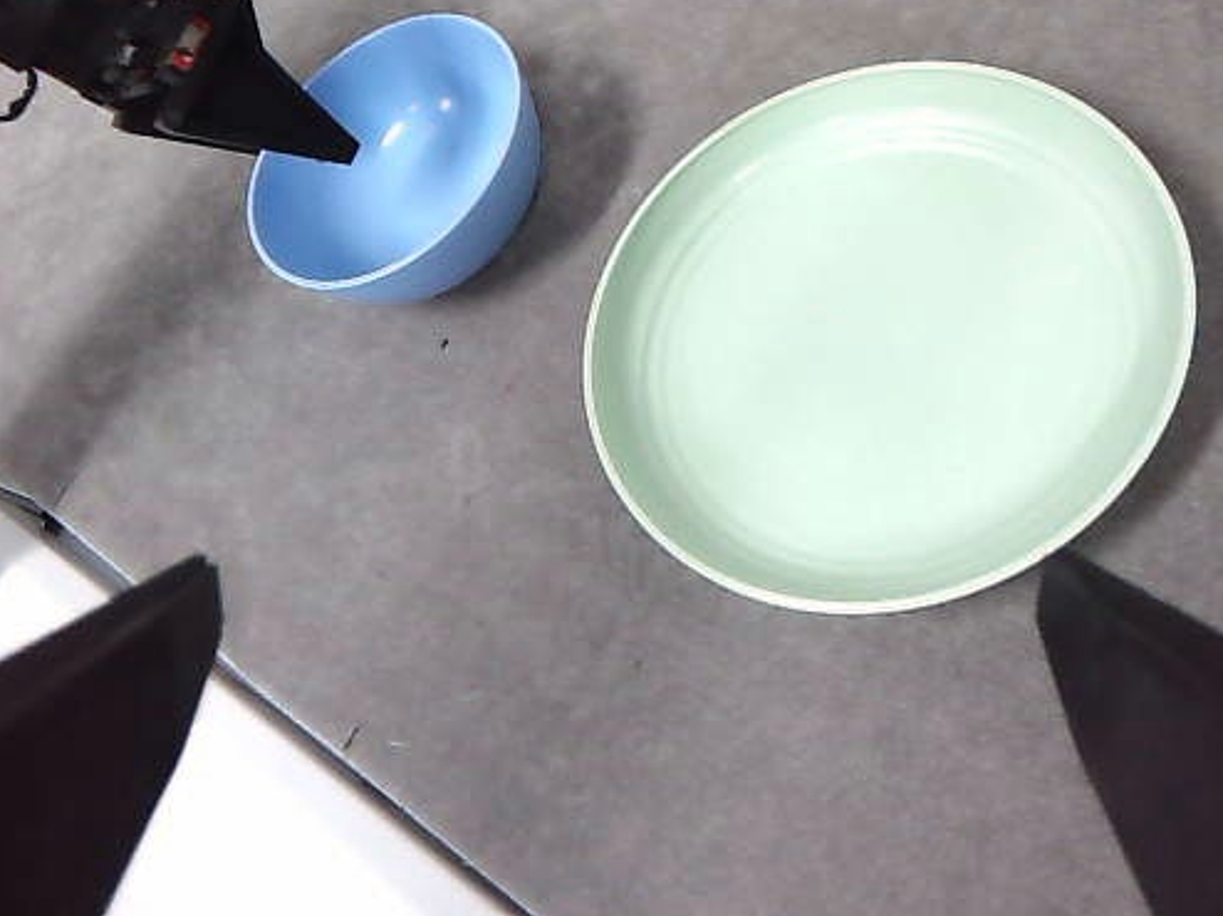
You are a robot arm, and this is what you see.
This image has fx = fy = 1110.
(1) If you faced the camera, which of your ears, right or left, would be farther from the green plate at pixel [892, 318]?
Solution: Right.
(2) If the camera had to dodge the green plate at pixel [892, 318], which way should it dodge, left or right?
Solution: Left.
